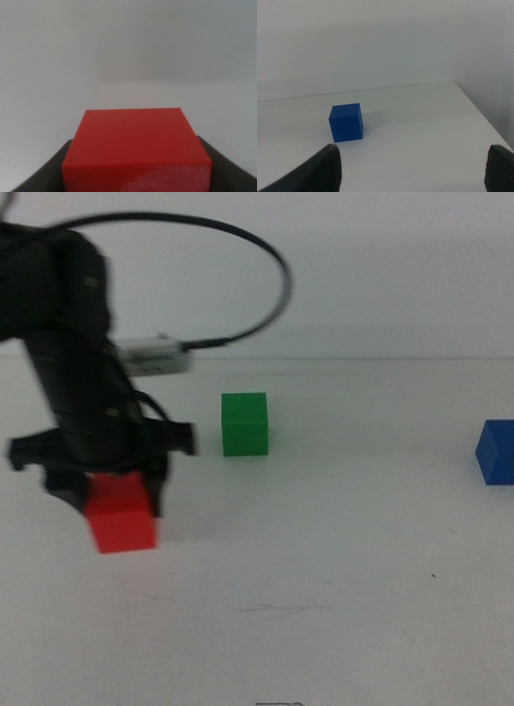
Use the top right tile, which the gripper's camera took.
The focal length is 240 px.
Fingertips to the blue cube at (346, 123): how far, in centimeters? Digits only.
33.0

